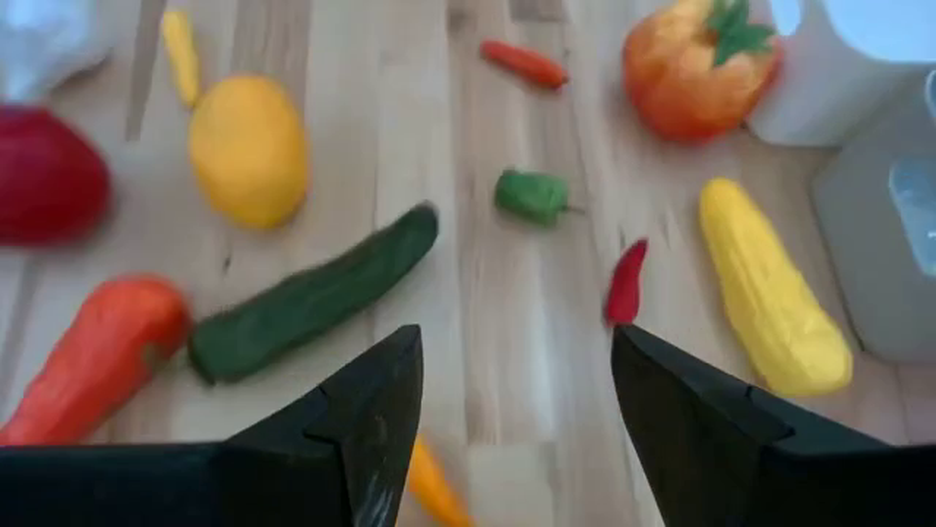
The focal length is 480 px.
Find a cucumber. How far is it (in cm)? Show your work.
Position in the image: (315, 299)
Opposite edges: (192, 365), (436, 235)
Size in the image = √((436 - 192)² + (365 - 235)²) = 276 px
True size ≈ 12.1 cm
Distance from the camera = focal length × true size / size in the image = 480 × 12.1 / 276 = 21.0 cm
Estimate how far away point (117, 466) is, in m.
0.036
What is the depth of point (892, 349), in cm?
24.0
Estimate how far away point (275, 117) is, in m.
0.225
